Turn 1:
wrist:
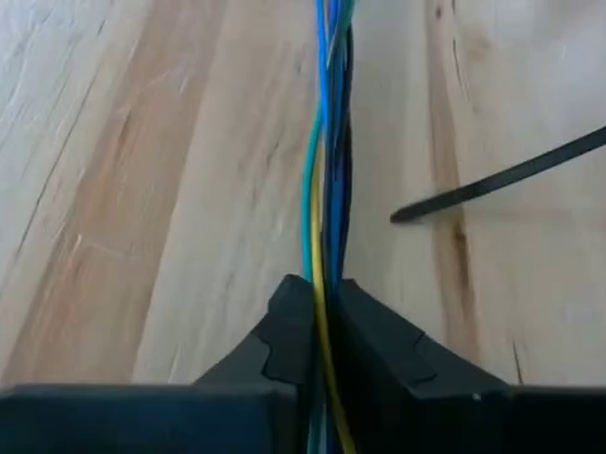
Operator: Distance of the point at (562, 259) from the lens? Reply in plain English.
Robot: Looks like 13.3cm.
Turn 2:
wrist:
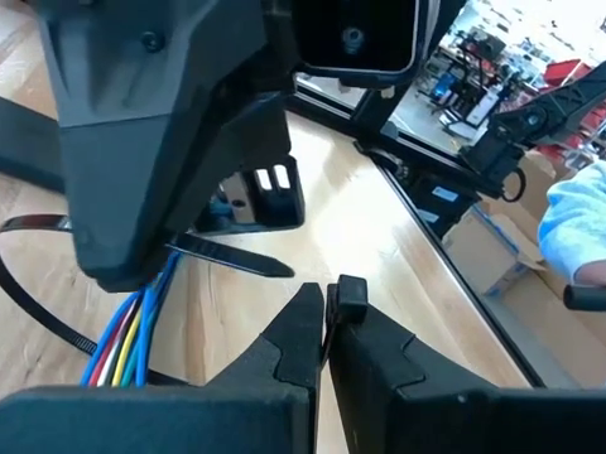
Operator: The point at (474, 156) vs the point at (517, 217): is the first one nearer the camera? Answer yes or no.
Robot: yes
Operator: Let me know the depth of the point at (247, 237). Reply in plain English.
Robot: The depth is 25.3cm.
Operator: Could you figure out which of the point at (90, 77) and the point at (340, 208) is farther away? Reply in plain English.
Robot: The point at (340, 208) is the farther one.
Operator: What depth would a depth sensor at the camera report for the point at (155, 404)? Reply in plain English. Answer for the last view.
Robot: The depth is 3.4cm.
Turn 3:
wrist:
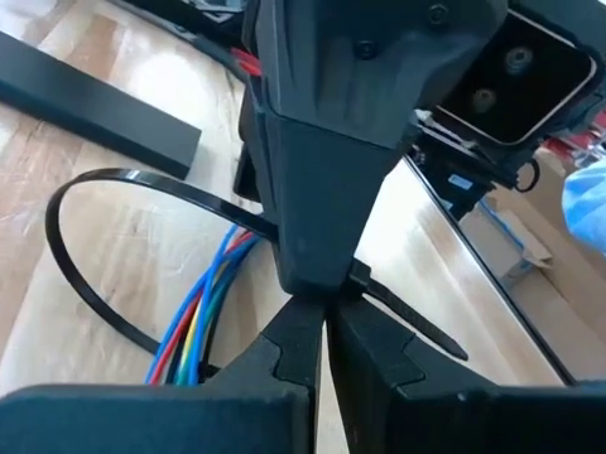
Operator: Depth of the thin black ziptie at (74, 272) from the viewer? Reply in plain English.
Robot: It's about 14.9cm away.
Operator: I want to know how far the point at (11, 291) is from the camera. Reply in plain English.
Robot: 13.2cm or so.
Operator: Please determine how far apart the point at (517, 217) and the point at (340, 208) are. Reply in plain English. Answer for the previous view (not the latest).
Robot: About 230.1cm, straight-line.
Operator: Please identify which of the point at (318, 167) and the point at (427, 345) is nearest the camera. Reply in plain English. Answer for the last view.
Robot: The nearer one is the point at (427, 345).
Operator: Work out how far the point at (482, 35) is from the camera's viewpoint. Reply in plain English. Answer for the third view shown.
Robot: I'd say 10.2cm.
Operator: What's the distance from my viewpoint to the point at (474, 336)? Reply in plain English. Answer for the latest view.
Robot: Close to 27.2cm.
